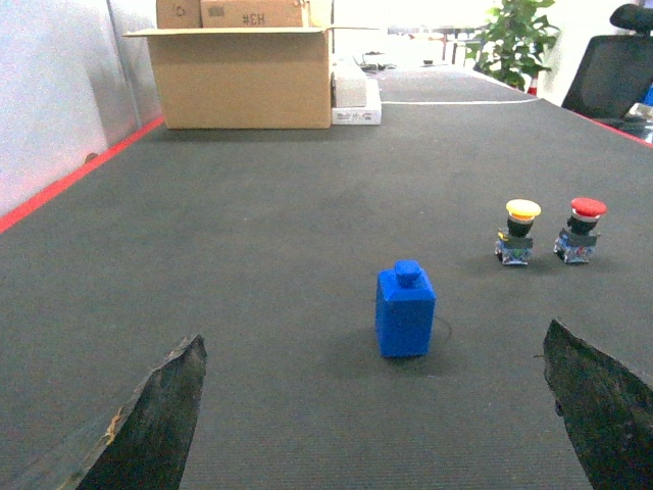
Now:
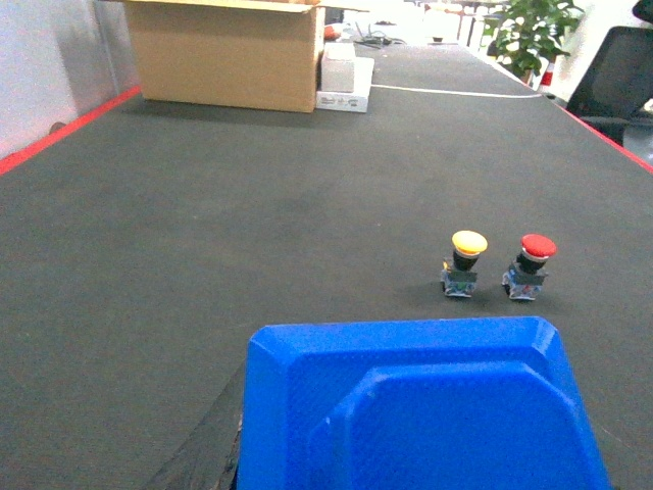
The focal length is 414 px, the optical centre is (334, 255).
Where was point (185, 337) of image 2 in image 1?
[266, 317]
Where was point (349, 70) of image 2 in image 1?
[360, 87]
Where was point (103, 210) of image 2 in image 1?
[155, 221]
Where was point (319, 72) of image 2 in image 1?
[333, 91]
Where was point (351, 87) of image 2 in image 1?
[364, 102]
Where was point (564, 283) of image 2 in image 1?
[612, 246]
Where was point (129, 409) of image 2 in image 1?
[230, 380]
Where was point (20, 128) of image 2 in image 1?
[62, 158]
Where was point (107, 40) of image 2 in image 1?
[130, 77]
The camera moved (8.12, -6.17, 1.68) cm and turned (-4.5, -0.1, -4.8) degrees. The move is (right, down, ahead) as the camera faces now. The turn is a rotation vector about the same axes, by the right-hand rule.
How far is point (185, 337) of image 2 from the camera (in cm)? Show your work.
Same point in image 1: (266, 317)
Lens distortion: small
Without the rotation = (266, 317) rotated by (4.5, 0.1, 4.8) degrees = (264, 278)
Parallax in x = 264 - 185 = 79 px
Pixels from centre = 264 - 334 = -70 px
Depth = (focal length · move right - pixels from centre · move ahead) / parallax = (414 · 8.12 - (-70) · 1.68) / 79 = (3361.68 - (-117.6)) / 79 = 3479.28 / 79 = 44.0 cm
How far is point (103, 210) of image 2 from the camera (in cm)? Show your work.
Same point in image 1: (155, 221)
Lens distortion: small
Without the rotation = (155, 221) rotated by (4.5, 0.1, 4.8) degrees = (159, 173)
Parallax in x = 159 - 103 = 56 px
Pixels from centre = 159 - 334 = -175 px
Depth = (focal length · move right - pixels from centre · move ahead) / parallax = (414 · 8.12 - (-175) · 1.68) / 56 = (3361.68 - (-294)) / 56 = 3655.68 / 56 = 65.3 cm
